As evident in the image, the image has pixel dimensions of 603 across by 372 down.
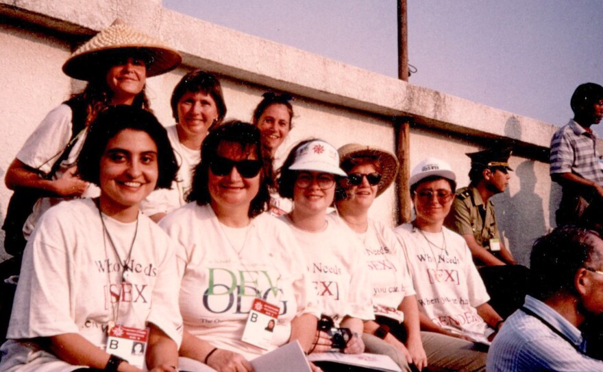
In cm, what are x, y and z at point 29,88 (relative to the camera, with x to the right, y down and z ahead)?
(-183, -65, 408)

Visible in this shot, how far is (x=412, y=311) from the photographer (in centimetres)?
392

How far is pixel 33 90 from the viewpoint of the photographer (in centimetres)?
410

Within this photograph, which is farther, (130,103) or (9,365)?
(130,103)

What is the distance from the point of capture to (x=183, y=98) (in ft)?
12.8

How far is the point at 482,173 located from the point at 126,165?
14.1 ft

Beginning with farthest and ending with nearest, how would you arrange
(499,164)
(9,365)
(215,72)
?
1. (499,164)
2. (215,72)
3. (9,365)

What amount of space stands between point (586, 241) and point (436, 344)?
4.99 ft

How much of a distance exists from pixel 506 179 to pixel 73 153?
14.2ft

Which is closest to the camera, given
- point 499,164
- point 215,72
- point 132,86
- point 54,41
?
point 132,86

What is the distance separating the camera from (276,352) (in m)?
2.60

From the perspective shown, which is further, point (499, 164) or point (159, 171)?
point (499, 164)

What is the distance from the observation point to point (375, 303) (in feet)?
12.6

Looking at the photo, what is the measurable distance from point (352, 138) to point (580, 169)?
8.44 ft

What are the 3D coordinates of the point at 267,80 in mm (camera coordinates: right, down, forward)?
(-297, -921, 5324)

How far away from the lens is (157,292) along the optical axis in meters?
2.60

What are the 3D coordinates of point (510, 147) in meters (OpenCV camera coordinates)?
(2.13, -0.39, 6.22)

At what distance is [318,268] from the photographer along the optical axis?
3.48 meters

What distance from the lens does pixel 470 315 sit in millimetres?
4254

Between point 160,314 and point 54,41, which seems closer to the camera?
point 160,314

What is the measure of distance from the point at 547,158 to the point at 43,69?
259 inches

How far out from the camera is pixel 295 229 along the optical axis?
3600 millimetres

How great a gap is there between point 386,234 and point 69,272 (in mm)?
2361
